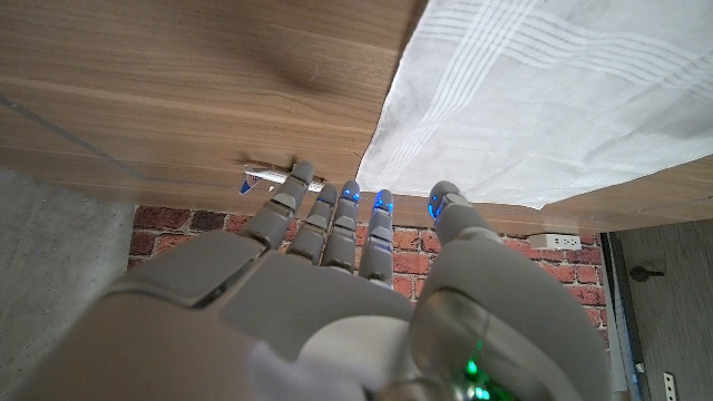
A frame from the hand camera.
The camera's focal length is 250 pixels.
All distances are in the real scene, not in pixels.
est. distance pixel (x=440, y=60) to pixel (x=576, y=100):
0.138 m.
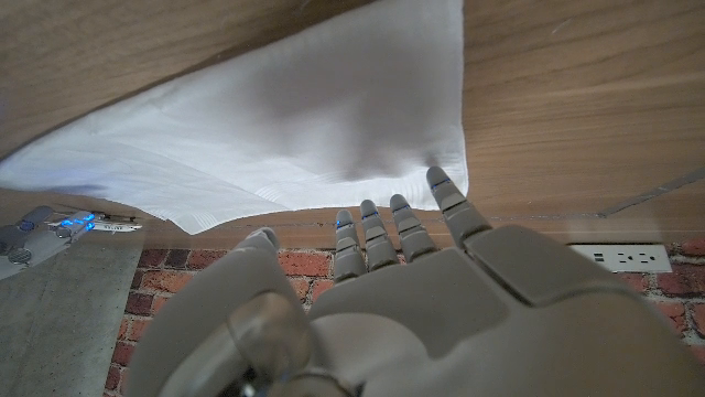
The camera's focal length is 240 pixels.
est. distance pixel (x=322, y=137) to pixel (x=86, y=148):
0.198 m.
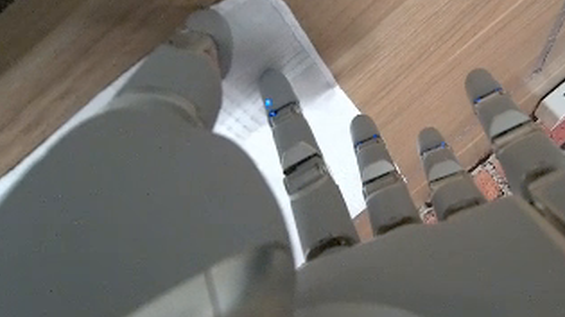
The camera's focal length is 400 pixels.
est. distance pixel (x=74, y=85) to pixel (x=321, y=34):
0.102 m.
